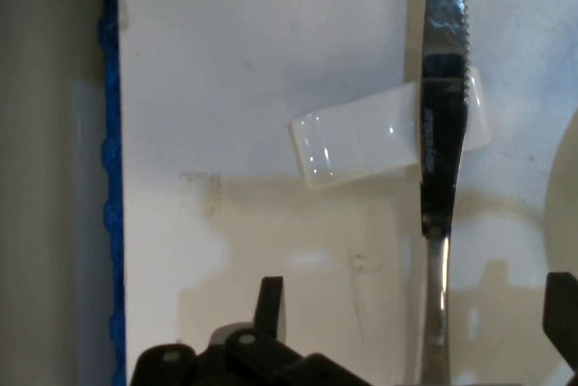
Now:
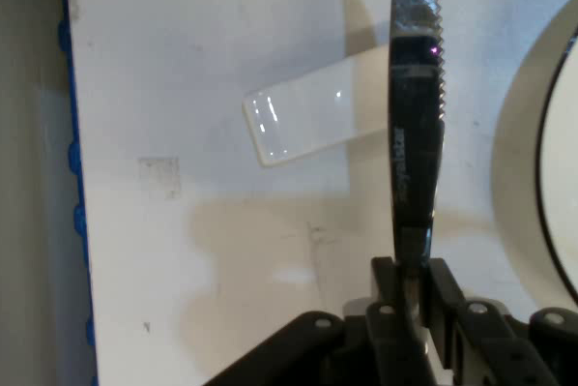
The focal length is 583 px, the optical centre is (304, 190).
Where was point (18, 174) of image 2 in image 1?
[50, 168]
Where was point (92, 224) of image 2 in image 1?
[129, 236]
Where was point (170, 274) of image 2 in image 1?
[205, 290]
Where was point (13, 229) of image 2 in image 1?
[41, 222]
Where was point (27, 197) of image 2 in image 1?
[57, 191]
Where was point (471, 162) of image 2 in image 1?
[524, 197]
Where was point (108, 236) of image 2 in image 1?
[145, 248]
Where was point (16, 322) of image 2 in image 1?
[40, 315]
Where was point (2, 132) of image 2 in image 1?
[36, 125]
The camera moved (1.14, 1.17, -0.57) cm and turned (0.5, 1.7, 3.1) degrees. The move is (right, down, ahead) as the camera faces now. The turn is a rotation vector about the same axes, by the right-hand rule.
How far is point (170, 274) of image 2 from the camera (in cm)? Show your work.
Match in image 1: (205, 290)
Lens distortion: small
With the camera's turn undone = (205, 290) rotated by (-0.5, -1.7, -3.1) degrees = (193, 302)
Parallax in y = 302 - 274 = 28 px
Pixels from centre = 302 - 190 = 112 px
Depth = (focal length * move down - pixels from centre * move ahead) / parallax = (583 * 1.17 - 112 * (-0.57)) / 28 = (682.11 - (-63.84)) / 28 = 745.95 / 28 = 26.6 cm
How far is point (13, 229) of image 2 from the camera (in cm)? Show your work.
Match in image 1: (41, 222)
Lens distortion: small
With the camera's turn undone = (41, 222) rotated by (-0.5, -1.7, -3.1) degrees = (22, 242)
Parallax in y = 242 - 229 = 13 px
Pixels from centre = 242 - 190 = 52 px
Depth = (focal length * move down - pixels from centre * move ahead) / parallax = (583 * 1.17 - 52 * (-0.57)) / 13 = (682.11 - (-29.64)) / 13 = 711.75 / 13 = 54.8 cm
